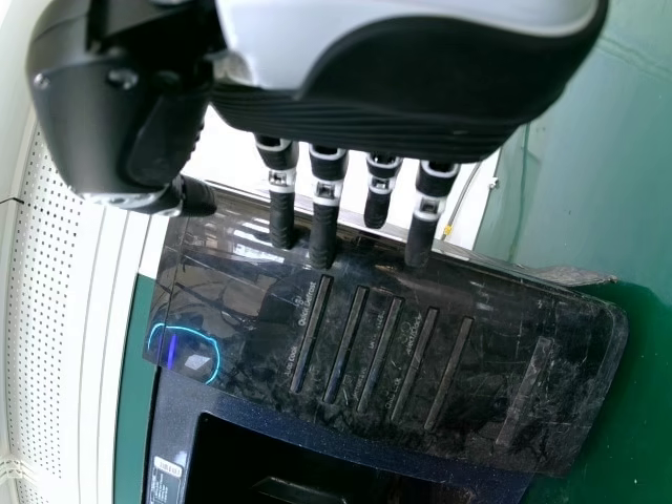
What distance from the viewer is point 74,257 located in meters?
0.590

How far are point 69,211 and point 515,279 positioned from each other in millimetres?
729

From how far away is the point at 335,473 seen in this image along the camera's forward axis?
1.626ft

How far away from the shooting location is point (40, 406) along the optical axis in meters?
0.596

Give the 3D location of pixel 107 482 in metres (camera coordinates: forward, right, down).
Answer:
(0.614, -0.527, 0.488)

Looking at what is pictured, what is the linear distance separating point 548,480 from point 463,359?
11.8 cm

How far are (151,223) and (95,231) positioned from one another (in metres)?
0.117

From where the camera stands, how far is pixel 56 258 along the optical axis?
589 millimetres

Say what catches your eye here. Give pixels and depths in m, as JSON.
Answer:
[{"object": "control panel", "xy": [473, 356], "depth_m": 0.176}]

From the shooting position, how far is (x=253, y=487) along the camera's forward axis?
460 millimetres

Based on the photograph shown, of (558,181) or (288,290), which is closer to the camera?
(288,290)

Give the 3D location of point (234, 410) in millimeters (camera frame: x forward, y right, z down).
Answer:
(205, -74, 94)

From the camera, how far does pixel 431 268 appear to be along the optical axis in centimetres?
17.7

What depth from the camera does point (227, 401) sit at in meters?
0.205

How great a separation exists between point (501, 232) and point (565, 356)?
29.4cm

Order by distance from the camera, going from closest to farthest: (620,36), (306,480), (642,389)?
(642,389) → (620,36) → (306,480)

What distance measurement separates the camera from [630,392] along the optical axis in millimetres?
169

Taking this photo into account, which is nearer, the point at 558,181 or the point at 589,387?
the point at 589,387
